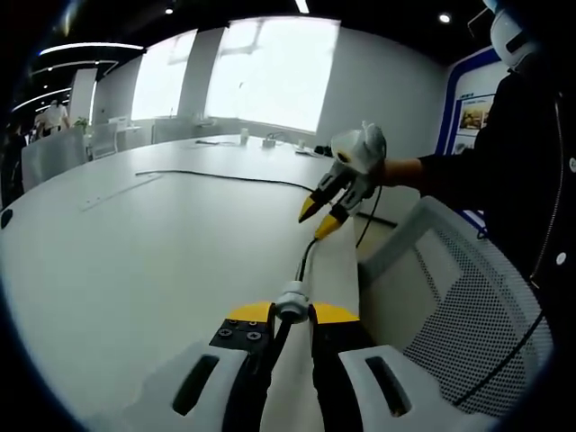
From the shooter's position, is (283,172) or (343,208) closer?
(343,208)

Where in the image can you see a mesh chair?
(468, 315)

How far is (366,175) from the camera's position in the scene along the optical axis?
0.281m

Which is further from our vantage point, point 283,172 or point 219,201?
point 283,172

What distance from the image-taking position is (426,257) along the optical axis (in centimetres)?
20.7

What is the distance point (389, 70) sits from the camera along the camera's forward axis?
1.536m

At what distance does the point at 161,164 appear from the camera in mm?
589

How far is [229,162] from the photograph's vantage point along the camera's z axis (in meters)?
0.746

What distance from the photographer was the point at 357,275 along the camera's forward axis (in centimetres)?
30.9

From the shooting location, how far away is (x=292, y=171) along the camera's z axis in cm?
79.6

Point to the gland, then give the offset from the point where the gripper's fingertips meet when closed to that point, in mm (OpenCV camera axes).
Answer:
(292,301), offset (-3, -7, -5)

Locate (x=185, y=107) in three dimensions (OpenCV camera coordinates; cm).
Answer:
(-176.6, -185.4, 243.8)

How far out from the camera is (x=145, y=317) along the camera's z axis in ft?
0.461

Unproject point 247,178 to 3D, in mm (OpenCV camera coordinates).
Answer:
(-141, -128, 598)

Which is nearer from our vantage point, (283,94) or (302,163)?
(302,163)

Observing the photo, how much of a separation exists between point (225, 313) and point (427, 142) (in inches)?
100.62

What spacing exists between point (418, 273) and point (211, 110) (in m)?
3.146

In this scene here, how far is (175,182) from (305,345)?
0.513 meters

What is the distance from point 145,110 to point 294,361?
457.8 cm
